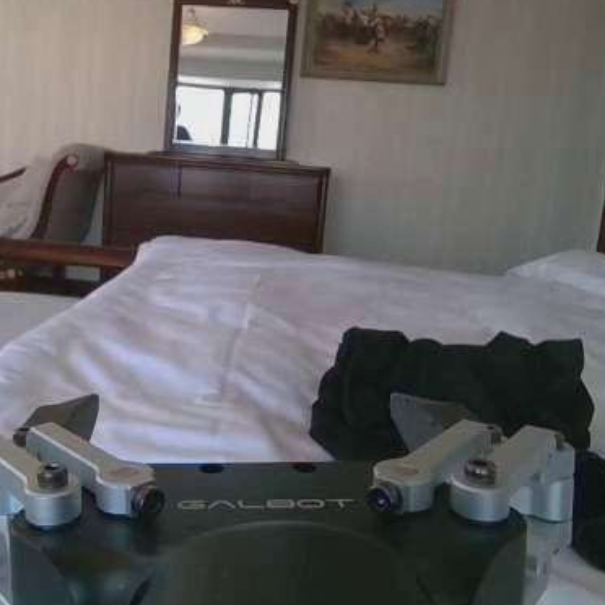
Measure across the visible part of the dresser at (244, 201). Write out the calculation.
Real size ≈ 112.0 cm
Endpoints: (104, 198), (325, 204)
Size in pixels = √((325 - 104)² + (204 - 198)²) = 221 px
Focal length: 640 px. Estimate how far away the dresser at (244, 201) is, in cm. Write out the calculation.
Distance = focal length · real size / size in pixels = 640 · 112.0 / 221 = 324.3 cm
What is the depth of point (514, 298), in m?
1.254
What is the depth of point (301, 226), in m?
3.202
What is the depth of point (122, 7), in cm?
361.4
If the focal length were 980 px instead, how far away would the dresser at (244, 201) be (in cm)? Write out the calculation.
Distance = focal length · real size / size in pixels = 980 · 112.0 / 221 = 496.7 cm
